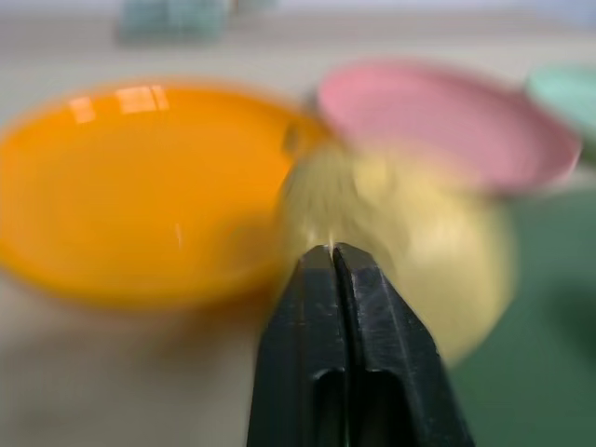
Tell me the distance between the spot at column 279, row 131 and the spot at column 456, row 337. Give it in centimeters.
20.0
How far does the spot at column 411, row 245 lie from the point of view of this shot, in centimeters?
10.6
What depth does the camera see the spot at column 463, row 307 at, in centimeters?
10.8
